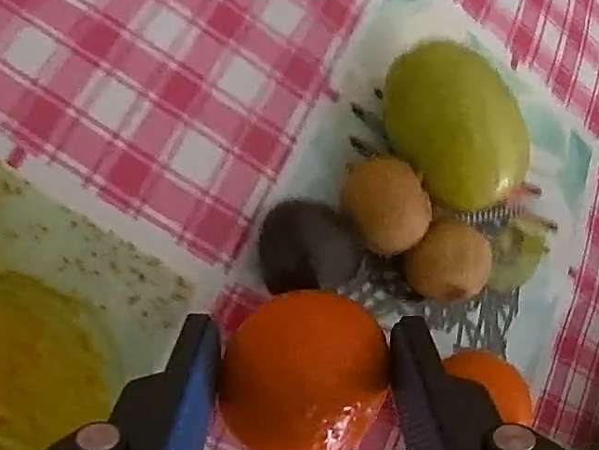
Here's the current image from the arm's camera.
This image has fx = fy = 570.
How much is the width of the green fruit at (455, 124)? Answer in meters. 0.049 m
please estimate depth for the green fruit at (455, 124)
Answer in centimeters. 14.7 cm
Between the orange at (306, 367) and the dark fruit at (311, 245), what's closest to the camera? the orange
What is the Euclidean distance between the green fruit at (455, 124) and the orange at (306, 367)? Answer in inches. 3.0 in
